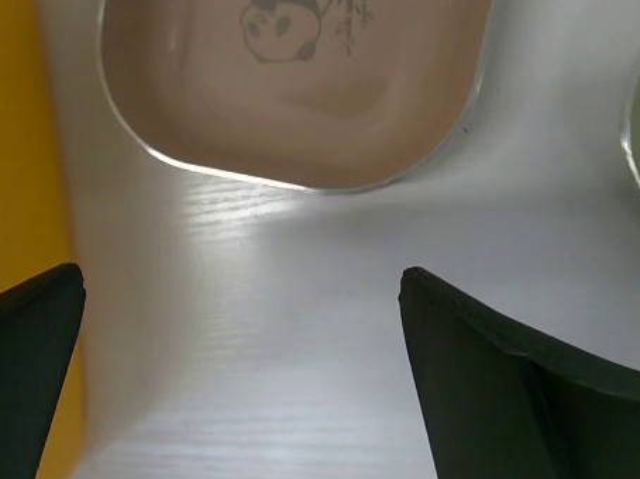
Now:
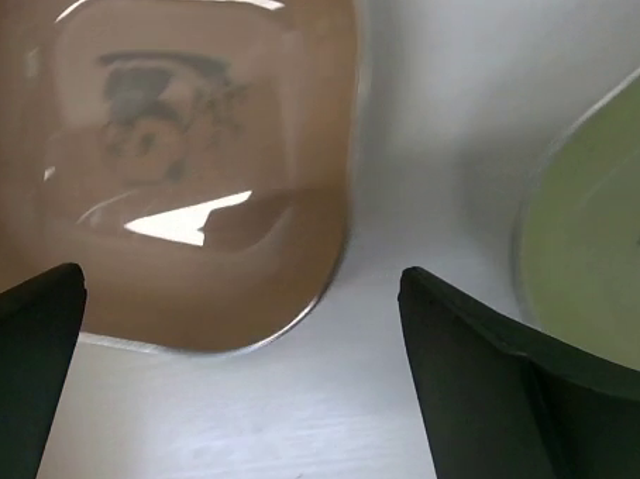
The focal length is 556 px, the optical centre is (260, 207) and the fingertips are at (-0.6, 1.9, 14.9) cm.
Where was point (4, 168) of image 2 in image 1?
[157, 35]
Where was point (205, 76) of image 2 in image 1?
out of view
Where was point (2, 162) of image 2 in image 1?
[154, 30]
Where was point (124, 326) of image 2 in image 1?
[246, 167]
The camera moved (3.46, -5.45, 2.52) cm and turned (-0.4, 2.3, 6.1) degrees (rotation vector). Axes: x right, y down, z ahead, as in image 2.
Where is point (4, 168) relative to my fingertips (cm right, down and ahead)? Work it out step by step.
In image 1: (157, 35)
Lens distortion: small
Corrected for the turn = (157, 35) rotated by (0.4, -2.3, -6.1) degrees = (115, 42)
Shift in y = 42 - 168 = -126 px
Pixels from centre = 42 - 207 = -165 px
Depth = (focal length * move down - pixels from centre * move ahead) / shift = (556 * (-5.45) - (-165) * 2.52) / (-126) = (-3030.2 - (-415.8)) / (-126) = -2614.4 / (-126) = 20.7 cm
Right of the camera = (x - centre x) * depth / focal length = (4 - 260) * 20.7 / 556 = -9.5 cm
Down from the camera = (y - centre y) * depth / focal length = (168 - 207) * 20.7 / 556 = -1.5 cm
From the fingertips = (right, down, depth) - fingertips = (-9.5, -1.5, 20.7) - (-0.6, 1.9, 14.9) = (-8.9, -3.4, 5.8) cm
Between the fingers? no
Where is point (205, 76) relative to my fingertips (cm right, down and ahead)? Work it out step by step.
In image 1: out of view, so can't triangulate
Depth by eye ≈ 19.9 cm
Right of the camera = (x - centre x) * depth / focal length = (205 - 260) * 19.9 / 556 = -2.0 cm
Down from the camera = (y - centre y) * depth / focal length = (76 - 207) * 19.9 / 556 = -4.7 cm
From the fingertips = (right, down, depth) - fingertips = (-2.0, -4.7, 19.9) - (-0.6, 1.9, 14.9) = (-1.4, -6.6, 5.0) cm
Between the fingers? no
